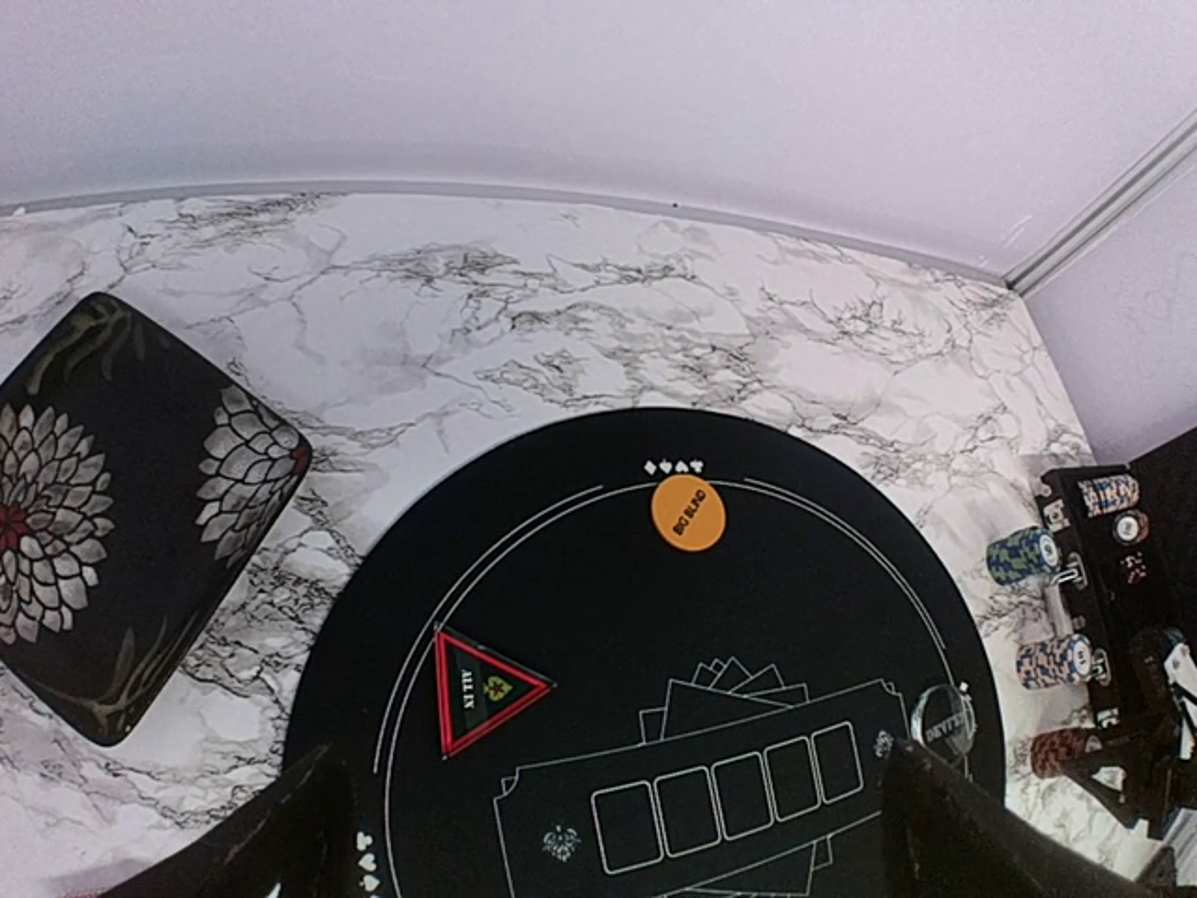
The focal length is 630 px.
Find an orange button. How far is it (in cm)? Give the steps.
Position in the image: (689, 513)
Edge pixels: (689, 476), (689, 550)
Size in pixels = 550 − 476 = 74 px
Actual size ≈ 4.7 cm
Distance = focal length × actual size / size in pixels = 630 × 4.7 / 74 = 40.0 cm
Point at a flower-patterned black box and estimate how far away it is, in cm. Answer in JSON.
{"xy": [113, 506], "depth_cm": 26.1}
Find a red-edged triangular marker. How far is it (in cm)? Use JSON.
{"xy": [483, 687], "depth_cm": 30.0}
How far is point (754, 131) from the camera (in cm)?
46.7
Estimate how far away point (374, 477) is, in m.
0.329
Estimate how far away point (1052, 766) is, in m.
0.379
